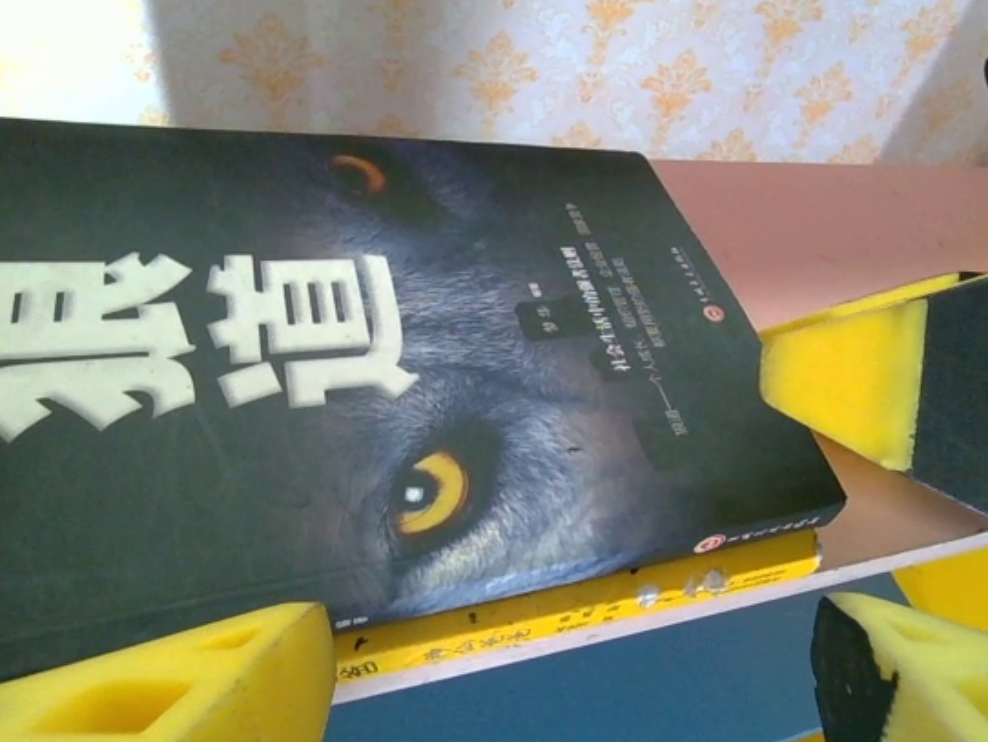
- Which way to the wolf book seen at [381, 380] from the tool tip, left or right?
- Pretty sure it's left.
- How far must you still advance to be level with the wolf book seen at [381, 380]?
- 0.078 m in the pointing direction.
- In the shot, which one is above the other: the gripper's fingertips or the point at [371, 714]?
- In the shot, the gripper's fingertips are above the point at [371, 714].
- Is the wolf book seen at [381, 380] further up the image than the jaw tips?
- Yes.
